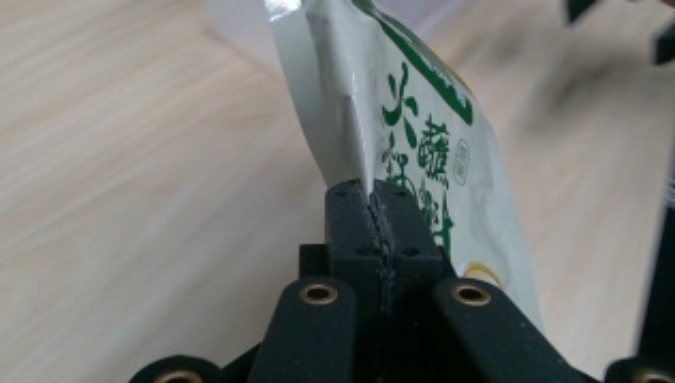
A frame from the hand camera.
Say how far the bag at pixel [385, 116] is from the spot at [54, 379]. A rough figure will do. 16 centimeters
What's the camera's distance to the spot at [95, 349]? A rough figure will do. 19 centimeters
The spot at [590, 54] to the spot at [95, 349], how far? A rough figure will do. 44 centimeters
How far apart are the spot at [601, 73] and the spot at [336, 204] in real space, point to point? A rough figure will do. 39 centimeters
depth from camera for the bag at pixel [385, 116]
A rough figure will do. 13 centimeters
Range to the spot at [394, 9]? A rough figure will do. 28 centimeters
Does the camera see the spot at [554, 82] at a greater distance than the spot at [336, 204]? yes
